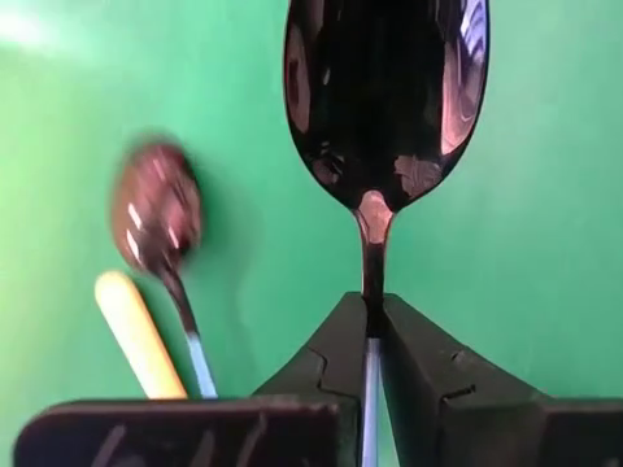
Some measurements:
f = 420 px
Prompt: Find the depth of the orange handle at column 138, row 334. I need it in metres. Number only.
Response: 0.192

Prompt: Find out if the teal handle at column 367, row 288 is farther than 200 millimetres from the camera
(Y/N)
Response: N

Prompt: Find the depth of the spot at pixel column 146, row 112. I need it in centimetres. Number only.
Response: 18.8

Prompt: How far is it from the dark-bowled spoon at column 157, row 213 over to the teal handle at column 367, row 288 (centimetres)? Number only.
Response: 11.5

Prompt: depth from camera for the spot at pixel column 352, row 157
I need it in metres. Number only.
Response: 0.084

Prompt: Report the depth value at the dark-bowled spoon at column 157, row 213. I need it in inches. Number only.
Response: 7.0

